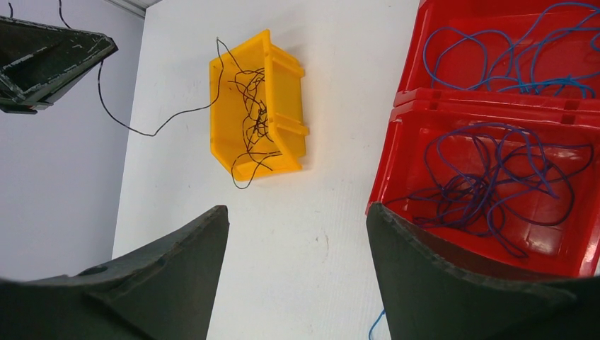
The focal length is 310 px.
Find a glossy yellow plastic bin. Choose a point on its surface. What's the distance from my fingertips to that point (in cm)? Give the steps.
Where the fingertips would meet: at (297, 209), depth ≈ 14.9 cm
Glossy yellow plastic bin: at (290, 132), depth ≈ 39.5 cm
Ahead = object depth - fingertip depth = 39.5 - 14.9 = 24.6 cm
Right of the fingertips ≈ -1.1 cm
Down from the fingertips ≈ -6.9 cm
Straight-line distance = sqrt(ahead^2 + right^2 + down^2) = sqrt(24.6^2 + (-1.1)^2 + (-6.9)^2) = 25.6 cm
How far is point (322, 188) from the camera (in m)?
0.411
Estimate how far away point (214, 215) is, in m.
0.125
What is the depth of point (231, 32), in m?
0.563
